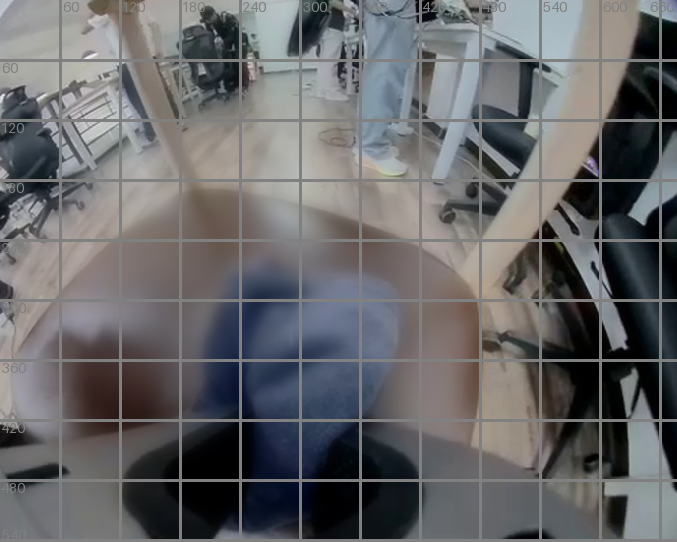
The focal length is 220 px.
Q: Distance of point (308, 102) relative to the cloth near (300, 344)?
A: 294.1 cm
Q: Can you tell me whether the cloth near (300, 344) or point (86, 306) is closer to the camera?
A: the cloth near (300, 344)
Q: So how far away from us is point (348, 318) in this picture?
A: 9.5 cm
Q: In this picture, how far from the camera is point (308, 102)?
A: 225.5 cm
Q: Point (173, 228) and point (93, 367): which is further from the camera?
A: point (173, 228)
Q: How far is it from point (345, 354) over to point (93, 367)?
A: 19.4 cm
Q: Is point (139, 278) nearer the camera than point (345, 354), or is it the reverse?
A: point (345, 354)
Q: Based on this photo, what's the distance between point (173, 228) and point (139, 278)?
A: 6.9 cm
